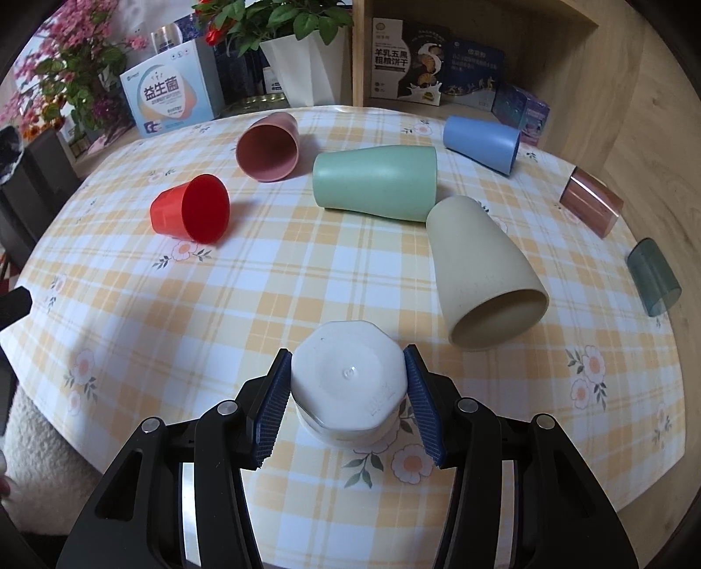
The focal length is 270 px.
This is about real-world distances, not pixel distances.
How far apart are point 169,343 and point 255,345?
7.7 cm

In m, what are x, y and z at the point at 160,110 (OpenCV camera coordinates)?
(-0.485, -0.471, 0.462)

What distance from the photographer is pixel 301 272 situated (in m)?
0.217

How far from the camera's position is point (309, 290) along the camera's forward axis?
0.207 metres

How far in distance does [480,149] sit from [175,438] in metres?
0.407

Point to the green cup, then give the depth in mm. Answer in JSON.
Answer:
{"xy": [377, 188], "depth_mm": 211}

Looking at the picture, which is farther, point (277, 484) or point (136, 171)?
point (136, 171)

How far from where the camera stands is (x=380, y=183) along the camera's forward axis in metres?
0.207

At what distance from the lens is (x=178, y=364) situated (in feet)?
0.562

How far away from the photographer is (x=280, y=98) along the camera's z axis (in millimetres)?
564

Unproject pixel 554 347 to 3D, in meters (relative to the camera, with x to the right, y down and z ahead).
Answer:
(0.175, 0.048, 0.175)

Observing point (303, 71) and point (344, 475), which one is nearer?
point (344, 475)

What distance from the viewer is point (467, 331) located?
17.8cm

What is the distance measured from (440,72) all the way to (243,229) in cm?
58.9

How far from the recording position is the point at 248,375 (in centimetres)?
17.0

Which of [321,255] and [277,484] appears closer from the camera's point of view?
[277,484]

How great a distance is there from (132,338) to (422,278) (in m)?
0.257

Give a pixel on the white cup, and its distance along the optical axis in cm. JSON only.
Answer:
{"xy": [348, 385], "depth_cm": 10.1}

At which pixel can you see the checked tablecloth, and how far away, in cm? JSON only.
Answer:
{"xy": [263, 272], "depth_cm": 21.8}

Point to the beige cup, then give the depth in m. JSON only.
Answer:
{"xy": [482, 272], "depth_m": 0.141}

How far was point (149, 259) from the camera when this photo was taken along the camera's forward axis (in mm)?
230
